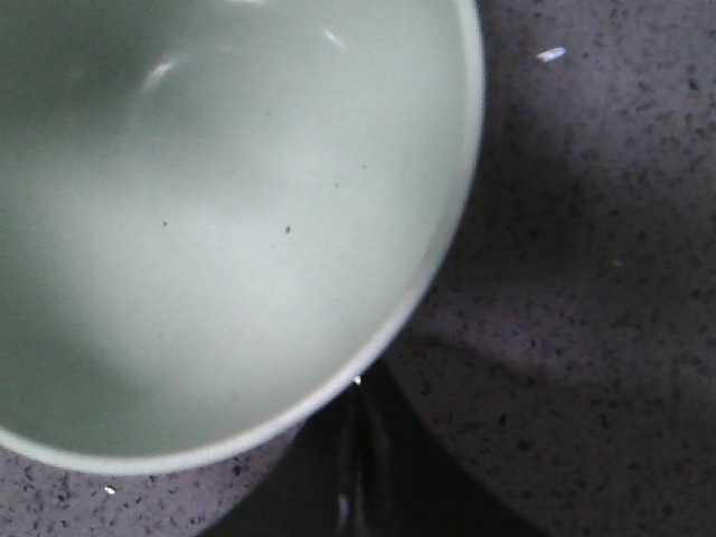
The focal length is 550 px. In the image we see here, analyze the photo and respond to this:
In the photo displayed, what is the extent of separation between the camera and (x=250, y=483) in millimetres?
148

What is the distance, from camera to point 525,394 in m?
0.136

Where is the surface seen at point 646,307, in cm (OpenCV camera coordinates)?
(6.9, 1.2, 13.2)

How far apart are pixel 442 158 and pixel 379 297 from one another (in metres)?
0.029

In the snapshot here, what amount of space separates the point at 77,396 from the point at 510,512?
9.0 cm

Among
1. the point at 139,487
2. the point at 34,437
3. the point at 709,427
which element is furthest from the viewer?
the point at 139,487

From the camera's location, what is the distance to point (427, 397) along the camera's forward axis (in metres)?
0.141

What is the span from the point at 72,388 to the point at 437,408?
0.276 feet

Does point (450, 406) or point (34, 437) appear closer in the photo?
point (34, 437)

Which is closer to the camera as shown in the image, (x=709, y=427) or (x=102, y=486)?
(x=709, y=427)

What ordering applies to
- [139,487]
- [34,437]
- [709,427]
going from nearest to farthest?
[34,437]
[709,427]
[139,487]

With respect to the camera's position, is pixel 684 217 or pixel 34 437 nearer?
pixel 34 437

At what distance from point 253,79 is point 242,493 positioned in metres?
0.111

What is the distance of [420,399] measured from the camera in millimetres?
141

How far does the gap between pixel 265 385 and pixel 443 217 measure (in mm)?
50

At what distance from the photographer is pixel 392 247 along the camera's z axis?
0.118 metres

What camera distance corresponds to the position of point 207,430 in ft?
0.327

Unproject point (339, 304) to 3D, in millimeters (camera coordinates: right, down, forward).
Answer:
(-3, 11, 122)

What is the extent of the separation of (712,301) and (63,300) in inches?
6.02

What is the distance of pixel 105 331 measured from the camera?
0.132m

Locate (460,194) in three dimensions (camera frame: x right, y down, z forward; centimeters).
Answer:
(1.7, -1.0, 8.8)

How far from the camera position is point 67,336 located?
0.418 ft

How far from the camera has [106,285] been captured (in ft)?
0.458
